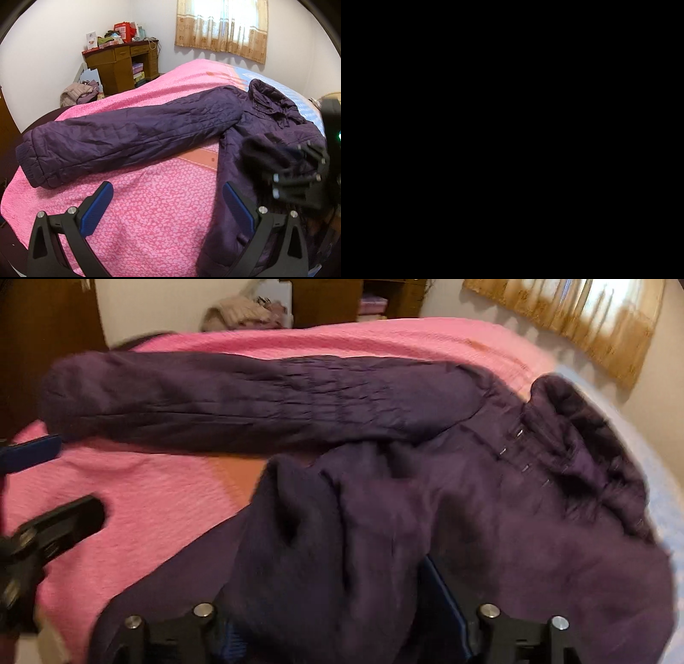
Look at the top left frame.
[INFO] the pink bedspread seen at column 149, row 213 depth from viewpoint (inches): 6
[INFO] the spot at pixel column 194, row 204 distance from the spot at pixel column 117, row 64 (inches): 61
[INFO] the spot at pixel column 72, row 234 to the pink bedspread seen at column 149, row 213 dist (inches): 5
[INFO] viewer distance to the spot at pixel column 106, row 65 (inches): 47
